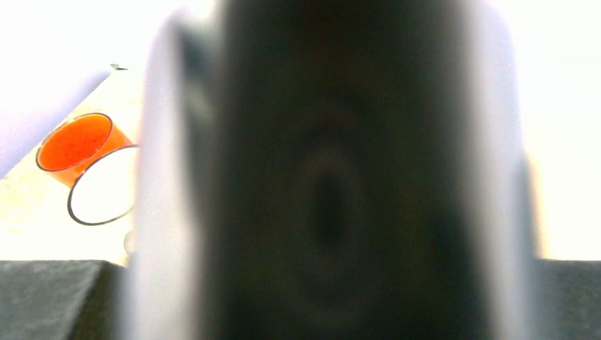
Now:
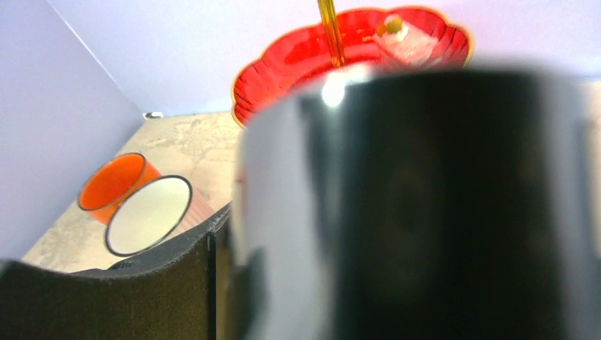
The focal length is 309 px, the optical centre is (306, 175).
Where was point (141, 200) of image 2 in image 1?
[107, 167]
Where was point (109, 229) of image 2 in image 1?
[72, 194]
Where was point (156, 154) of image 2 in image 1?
[125, 116]
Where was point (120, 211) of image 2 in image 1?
[84, 176]
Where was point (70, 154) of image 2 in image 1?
[25, 102]
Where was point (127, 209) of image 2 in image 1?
[92, 175]
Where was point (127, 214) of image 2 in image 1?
[91, 180]
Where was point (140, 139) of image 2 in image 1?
[106, 95]
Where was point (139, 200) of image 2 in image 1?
[105, 167]
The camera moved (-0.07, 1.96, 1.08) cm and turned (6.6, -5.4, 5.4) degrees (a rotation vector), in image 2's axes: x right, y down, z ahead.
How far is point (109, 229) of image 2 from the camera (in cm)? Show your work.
In image 1: (72, 194)
Lens distortion: small
Without the rotation = (72, 194) rotated by (-6.6, 5.4, -5.4) degrees = (116, 248)
Shift in y = 248 - 229 = 19 px
Pixels from centre = 248 - 175 = 73 px
Depth = (focal length * move down - pixels from centre * move ahead) / shift = (309 * 1.96 - 73 * 1.08) / 19 = (605.64 - 78.84) / 19 = 526.8 / 19 = 27.7 cm
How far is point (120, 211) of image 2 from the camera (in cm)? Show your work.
In image 1: (84, 176)
Lens distortion: small
Without the rotation = (84, 176) rotated by (-6.6, 5.4, -5.4) degrees = (126, 229)
Shift in y = 229 - 211 = 18 px
Pixels from centre = 229 - 175 = 54 px
Depth = (focal length * move down - pixels from centre * move ahead) / shift = (309 * 1.96 - 54 * 1.08) / 18 = (605.64 - 58.32) / 18 = 547.32 / 18 = 30.4 cm
